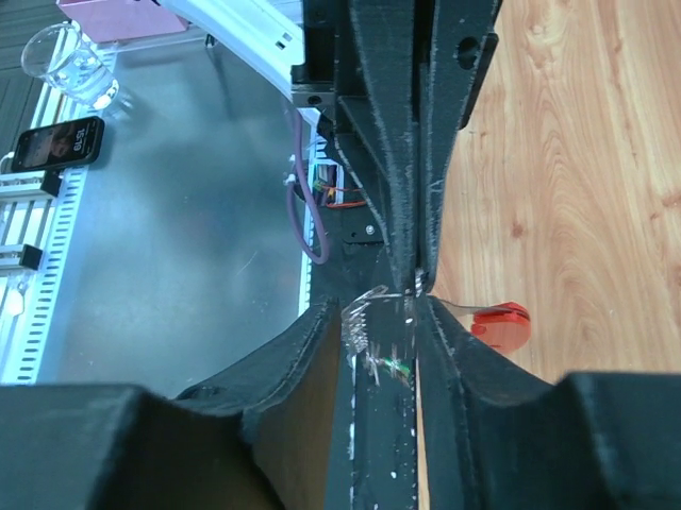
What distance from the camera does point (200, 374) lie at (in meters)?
0.53

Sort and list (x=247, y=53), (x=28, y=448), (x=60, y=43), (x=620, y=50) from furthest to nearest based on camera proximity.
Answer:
(x=60, y=43) → (x=620, y=50) → (x=247, y=53) → (x=28, y=448)

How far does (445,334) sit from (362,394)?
39.1 cm

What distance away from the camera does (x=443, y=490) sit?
94mm

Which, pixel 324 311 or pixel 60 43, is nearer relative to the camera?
pixel 324 311

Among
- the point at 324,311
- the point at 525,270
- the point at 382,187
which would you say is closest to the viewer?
the point at 324,311

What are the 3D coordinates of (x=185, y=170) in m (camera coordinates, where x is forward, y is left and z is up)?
(0.640, 0.209, 0.115)

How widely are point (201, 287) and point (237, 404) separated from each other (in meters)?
0.53

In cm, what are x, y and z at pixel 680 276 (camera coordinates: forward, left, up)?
(42.9, -34.2, -2.2)

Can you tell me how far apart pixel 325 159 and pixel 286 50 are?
18.5cm

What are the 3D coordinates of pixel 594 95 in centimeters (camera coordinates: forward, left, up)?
(51.6, -30.2, 19.1)

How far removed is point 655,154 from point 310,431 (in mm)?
538

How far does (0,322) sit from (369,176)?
0.65 m

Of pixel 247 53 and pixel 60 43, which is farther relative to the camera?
pixel 60 43

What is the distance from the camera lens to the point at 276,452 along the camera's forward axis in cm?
7.0

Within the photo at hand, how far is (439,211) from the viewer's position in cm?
15.3

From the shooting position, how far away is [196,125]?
26.08 inches

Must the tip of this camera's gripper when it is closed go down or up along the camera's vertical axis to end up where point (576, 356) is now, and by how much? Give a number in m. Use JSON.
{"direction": "down", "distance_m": 0.084}

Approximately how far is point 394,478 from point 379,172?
0.36m

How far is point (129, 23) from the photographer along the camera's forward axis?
73.3cm

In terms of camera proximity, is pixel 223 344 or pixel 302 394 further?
pixel 223 344

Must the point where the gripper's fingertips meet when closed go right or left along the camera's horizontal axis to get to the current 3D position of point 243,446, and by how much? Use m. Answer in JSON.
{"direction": "left", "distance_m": 0.018}

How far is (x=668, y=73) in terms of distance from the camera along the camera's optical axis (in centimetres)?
49.9

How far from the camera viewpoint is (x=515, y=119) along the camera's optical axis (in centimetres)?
53.4

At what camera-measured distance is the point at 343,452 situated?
46.1 centimetres

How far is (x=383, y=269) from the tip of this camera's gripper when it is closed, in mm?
366

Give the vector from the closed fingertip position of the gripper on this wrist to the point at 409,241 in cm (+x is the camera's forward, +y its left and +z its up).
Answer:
(0.6, -1.7, 2.2)
